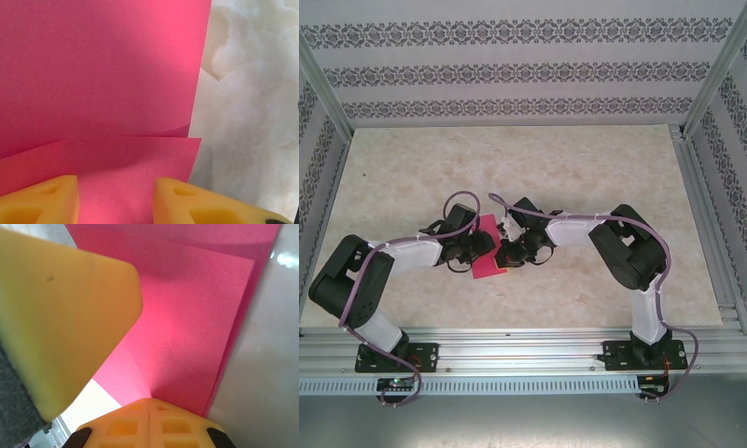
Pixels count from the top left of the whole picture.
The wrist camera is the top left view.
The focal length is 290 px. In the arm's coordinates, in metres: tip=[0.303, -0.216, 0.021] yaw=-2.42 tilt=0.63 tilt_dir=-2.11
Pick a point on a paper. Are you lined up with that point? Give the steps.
Paper: at (61, 40)
Spot straight below the gripper: (106, 181)
Offset right in the picture ~ -0.012 m
Offset up in the picture ~ 0.048 m
Picture right, in the arm's axes = (cos(yaw), sin(yaw)) = (cos(-2.42), sin(-2.42)) = (-0.751, -0.661)
Picture up, in the arm's axes = (-sin(yaw), cos(yaw)) = (0.661, -0.751)
Move = offset right * picture right + offset up * picture up = -0.012 * (-0.751, -0.661) + 0.048 * (0.661, -0.751) = (0.041, -0.028) m
Goal = tip + move = (0.303, -0.216) + (0.041, -0.028) = (0.344, -0.244) m
Length of the move = sqrt(0.041**2 + (-0.028)**2) = 0.050 m
Lined up (within 0.02 m)? 0.050 >= 0.02, so no
